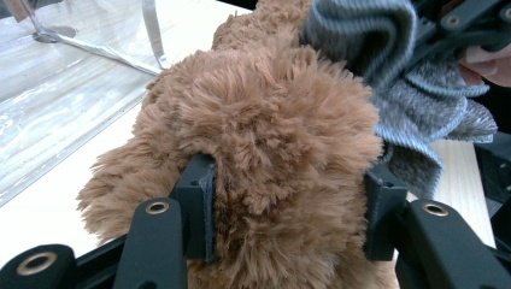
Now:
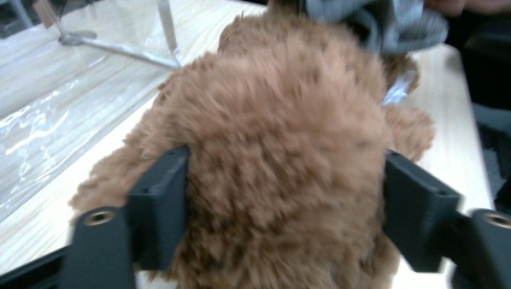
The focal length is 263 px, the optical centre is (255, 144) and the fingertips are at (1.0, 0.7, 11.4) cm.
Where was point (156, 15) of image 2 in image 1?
[139, 17]
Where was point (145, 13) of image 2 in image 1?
[127, 15]
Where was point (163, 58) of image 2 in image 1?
[147, 65]
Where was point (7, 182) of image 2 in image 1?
out of view
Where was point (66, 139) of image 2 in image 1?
[41, 145]
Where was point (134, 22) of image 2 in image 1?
[115, 23]
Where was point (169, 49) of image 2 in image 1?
[154, 56]
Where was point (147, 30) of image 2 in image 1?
[130, 33]
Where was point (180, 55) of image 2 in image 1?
[166, 63]
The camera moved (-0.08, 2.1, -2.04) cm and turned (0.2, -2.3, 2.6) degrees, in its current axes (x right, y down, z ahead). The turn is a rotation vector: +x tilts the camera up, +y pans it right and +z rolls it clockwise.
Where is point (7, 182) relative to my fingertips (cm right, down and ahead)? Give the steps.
Match in image 1: out of view, so can't triangulate
Depth by eye ≈ 20.5 cm
Right of the camera ≈ -19.5 cm
Down from the camera ≈ 3.0 cm
Offset = (right, down, depth) - fingertips = (-19.5, 3.0, 20.5) - (1.0, 0.7, 11.4) = (-20.5, 2.3, 9.1) cm
If I closed now, would that point be between the fingertips? no
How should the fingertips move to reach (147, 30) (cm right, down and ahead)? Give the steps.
Match in image 1: (130, 33)
Lens distortion: small
Corrected for the turn = (130, 33) rotated by (-0.2, 2.3, -2.6) degrees = (138, 42)
Shift in y = 42 - 30 = 12 px
Pixels from centre = 42 - 144 = -102 px
Depth = (focal length × move down - pixels from centre × move ahead) / shift = (263 × 2.1 - (-102) × (-2.04)) / 12 = (552.3 - 208.08) / 12 = 344.22 / 12 = 28.7 cm
Right of the camera ≈ -11.9 cm
Down from the camera ≈ -12.6 cm
Offset = (right, down, depth) - fingertips = (-11.9, -12.6, 28.7) - (1.0, 0.7, 11.4) = (-12.9, -13.3, 17.3) cm
If I closed now, would that point be between the fingertips? no
